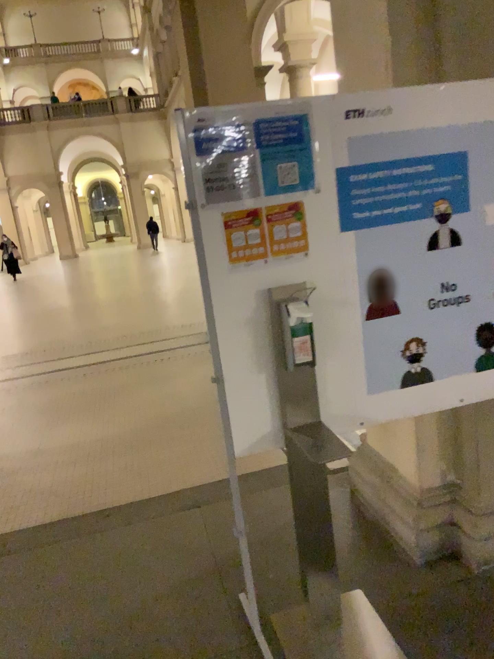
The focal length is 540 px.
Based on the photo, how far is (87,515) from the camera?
3119mm

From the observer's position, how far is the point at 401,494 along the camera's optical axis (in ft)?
8.16

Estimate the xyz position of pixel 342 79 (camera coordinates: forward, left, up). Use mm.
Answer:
(2480, -440, 1105)

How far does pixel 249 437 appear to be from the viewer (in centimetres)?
196

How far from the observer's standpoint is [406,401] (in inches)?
82.2

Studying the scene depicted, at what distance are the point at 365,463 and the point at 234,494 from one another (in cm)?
106

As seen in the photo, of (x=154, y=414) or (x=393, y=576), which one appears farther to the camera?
(x=154, y=414)

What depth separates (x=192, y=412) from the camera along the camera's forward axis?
181 inches

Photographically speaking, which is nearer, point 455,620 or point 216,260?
point 216,260

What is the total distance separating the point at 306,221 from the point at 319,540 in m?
1.62

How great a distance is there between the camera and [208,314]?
185 centimetres

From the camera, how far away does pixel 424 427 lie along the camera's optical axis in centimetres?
242

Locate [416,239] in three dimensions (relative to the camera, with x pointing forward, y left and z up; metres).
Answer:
(1.97, -0.62, 0.30)

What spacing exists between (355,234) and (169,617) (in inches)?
67.5

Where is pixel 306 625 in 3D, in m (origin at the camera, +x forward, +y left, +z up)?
(2.10, -0.23, -1.17)

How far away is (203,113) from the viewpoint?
5.64 ft

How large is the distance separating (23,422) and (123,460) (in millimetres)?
1527

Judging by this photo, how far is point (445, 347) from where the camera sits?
82.2 inches

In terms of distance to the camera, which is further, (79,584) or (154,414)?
(154,414)

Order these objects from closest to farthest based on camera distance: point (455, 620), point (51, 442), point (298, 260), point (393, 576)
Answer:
point (298, 260), point (455, 620), point (393, 576), point (51, 442)

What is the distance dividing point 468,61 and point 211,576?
2.36 meters

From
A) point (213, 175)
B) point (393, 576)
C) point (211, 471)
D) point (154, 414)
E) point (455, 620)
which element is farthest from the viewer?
point (154, 414)

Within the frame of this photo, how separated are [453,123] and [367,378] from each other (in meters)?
0.95
